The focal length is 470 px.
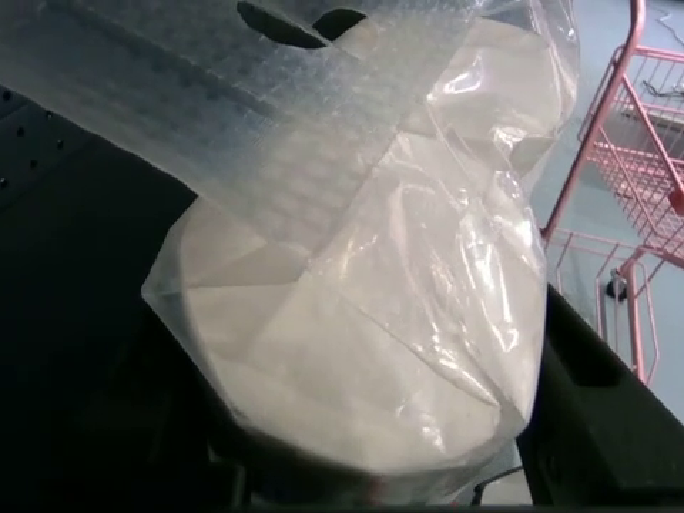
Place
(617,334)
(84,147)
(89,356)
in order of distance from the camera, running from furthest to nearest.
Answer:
1. (617,334)
2. (84,147)
3. (89,356)

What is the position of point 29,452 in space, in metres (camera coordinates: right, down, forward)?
(-0.145, 0.091, 0.206)

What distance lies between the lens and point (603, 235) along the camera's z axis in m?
1.842

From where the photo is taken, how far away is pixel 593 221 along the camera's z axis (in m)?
1.892

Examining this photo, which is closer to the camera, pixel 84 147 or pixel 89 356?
pixel 89 356

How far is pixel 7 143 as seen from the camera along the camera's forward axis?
0.281 m

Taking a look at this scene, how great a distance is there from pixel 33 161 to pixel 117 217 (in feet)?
0.232

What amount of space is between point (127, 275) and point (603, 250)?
1838 mm

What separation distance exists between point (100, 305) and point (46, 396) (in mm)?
58

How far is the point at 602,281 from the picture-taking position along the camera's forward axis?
1.646 meters

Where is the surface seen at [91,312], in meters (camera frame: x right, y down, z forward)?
(-0.143, 0.032, 0.260)

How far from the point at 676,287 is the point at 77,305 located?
181.3 centimetres

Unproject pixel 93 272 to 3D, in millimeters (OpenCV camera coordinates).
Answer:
(-151, 10, 276)

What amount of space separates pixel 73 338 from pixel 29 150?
138 millimetres

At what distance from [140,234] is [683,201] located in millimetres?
784

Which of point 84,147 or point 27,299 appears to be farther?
point 84,147

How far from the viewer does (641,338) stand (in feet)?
4.689

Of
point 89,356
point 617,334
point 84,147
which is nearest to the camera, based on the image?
point 89,356

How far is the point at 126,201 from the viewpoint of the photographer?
31.5 cm

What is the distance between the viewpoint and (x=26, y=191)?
303mm

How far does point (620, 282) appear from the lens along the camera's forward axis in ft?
5.141

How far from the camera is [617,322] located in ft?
4.874
